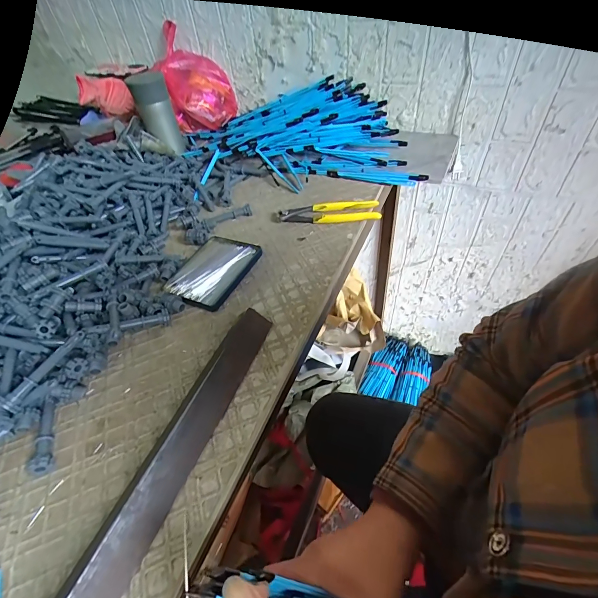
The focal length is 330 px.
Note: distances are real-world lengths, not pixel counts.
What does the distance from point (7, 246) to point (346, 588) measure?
55.1 centimetres

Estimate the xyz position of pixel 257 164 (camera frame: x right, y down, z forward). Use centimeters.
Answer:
(-8.8, -28.6, 70.0)

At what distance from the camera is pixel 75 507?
0.956 ft

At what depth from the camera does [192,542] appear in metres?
0.265

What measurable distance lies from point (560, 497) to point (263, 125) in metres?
0.703

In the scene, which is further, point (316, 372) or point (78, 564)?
point (316, 372)

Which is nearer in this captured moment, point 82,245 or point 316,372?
point 82,245

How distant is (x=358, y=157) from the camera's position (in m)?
0.643

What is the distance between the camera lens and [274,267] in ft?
1.575

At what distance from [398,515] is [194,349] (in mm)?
267

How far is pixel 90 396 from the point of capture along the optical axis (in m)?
0.366

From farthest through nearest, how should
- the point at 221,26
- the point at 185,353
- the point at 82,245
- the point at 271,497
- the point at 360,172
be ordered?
the point at 271,497 → the point at 221,26 → the point at 360,172 → the point at 82,245 → the point at 185,353

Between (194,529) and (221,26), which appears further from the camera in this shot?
(221,26)

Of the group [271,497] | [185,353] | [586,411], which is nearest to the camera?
[586,411]

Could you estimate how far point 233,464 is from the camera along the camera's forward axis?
11.92 inches

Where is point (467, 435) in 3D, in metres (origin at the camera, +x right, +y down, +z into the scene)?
(0.151, 0.122, 0.296)

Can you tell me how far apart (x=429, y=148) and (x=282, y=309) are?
0.490 meters

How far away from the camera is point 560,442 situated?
18.8cm

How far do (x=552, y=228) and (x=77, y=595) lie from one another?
0.957m

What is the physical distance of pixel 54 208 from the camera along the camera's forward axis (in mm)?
523

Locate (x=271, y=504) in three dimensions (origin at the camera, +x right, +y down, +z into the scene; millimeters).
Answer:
(-77, 567, 910)

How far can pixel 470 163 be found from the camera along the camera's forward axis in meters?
0.718

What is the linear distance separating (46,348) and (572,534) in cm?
46.9
